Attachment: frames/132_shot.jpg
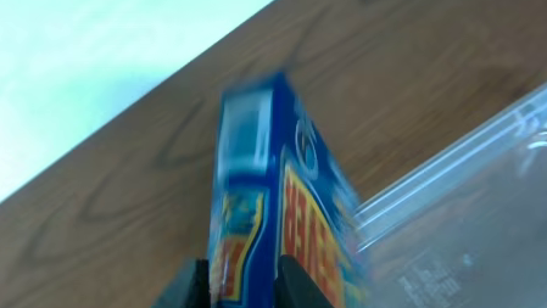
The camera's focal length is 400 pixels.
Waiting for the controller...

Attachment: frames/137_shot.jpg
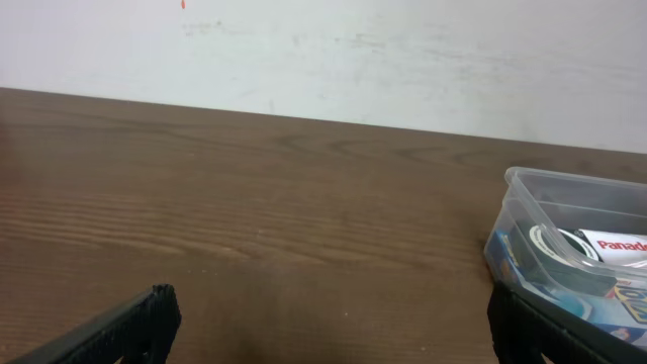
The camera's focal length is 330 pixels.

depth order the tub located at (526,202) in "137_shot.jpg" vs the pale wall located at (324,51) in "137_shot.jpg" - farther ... the pale wall
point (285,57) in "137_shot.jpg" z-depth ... 0.543 m
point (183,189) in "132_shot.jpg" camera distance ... 0.450 m
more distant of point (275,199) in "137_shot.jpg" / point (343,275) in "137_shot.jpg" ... point (275,199) in "137_shot.jpg"
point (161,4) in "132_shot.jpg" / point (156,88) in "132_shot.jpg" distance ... 0.124 m
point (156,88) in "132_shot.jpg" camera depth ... 0.517 m
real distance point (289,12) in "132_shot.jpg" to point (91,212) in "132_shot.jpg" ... 0.359 m
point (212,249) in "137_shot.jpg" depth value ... 0.318 m
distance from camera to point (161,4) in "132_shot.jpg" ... 0.429 m
